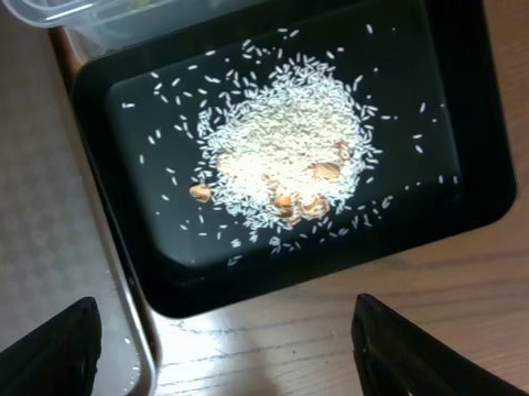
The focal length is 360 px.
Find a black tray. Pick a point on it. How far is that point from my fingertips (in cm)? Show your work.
Where the fingertips would meet: at (218, 327), depth ≈ 9.5 cm
Black tray: at (424, 47), depth ≈ 26.7 cm
Forward = object depth − fingertip depth = 26.7 − 9.5 = 17.2 cm
Right of the fingertips ≈ 15.5 cm
Down from the fingertips ≈ -14.7 cm
Straight-line distance = √(forward² + right² + down²) = √(17.2² + 15.5² + (-14.7)²) = 27.4 cm
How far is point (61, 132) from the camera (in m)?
0.27
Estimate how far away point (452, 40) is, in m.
0.25
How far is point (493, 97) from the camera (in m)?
0.24
